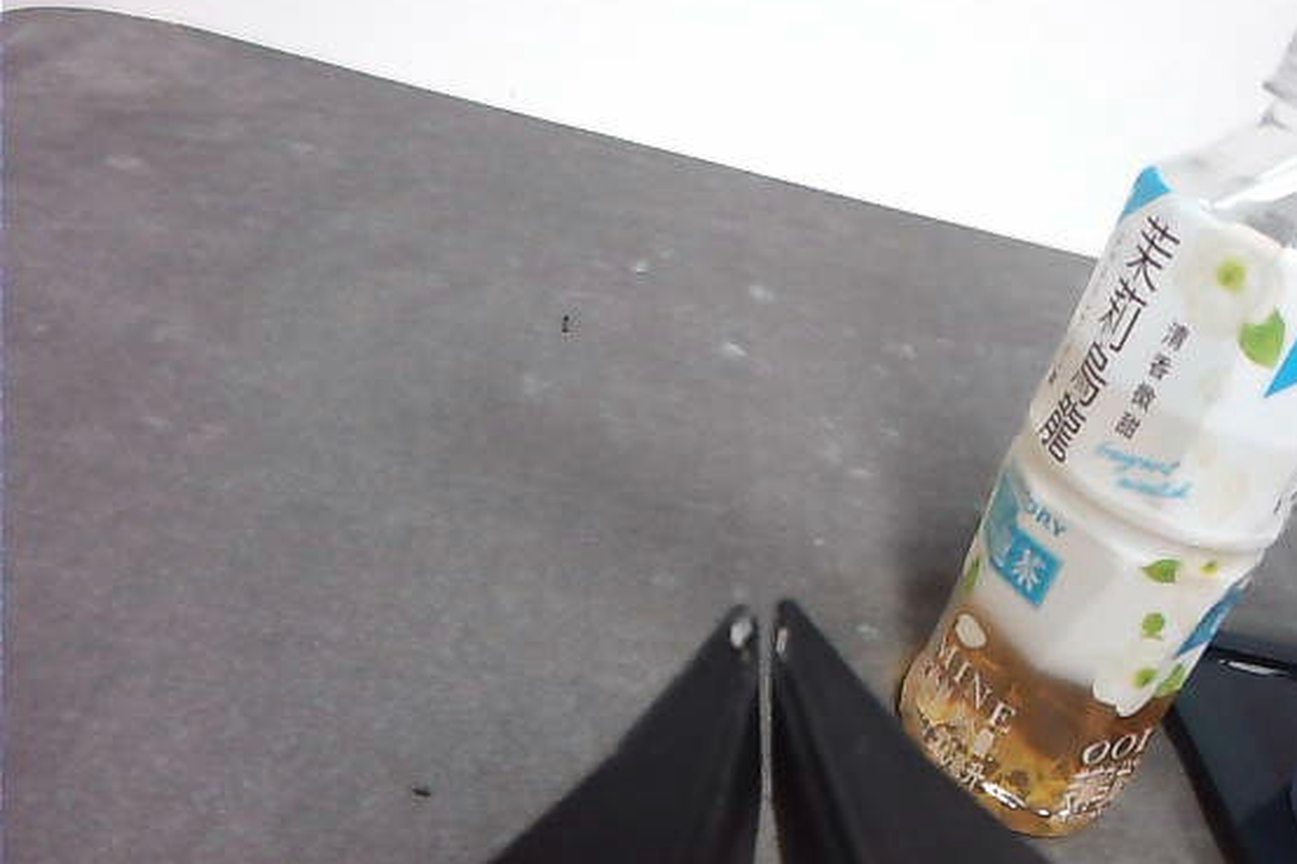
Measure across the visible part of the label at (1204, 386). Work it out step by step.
Physical size ≈ 6.7 cm
Endpoints: (1142, 521), (1273, 241)
Size in the image = √((1273 - 1142)² + (521 - 241)²) = 309 px
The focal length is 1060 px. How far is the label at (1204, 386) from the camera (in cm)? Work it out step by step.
Distance = focal length · physical size / size in the image = 1060 · 6.7 / 309 = 23.0 cm
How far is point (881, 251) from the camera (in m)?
0.656
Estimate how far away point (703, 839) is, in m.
0.080
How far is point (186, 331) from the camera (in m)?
0.380
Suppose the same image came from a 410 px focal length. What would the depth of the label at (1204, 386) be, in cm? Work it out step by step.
Distance = focal length · physical size / size in the image = 410 · 6.7 / 309 = 8.9 cm
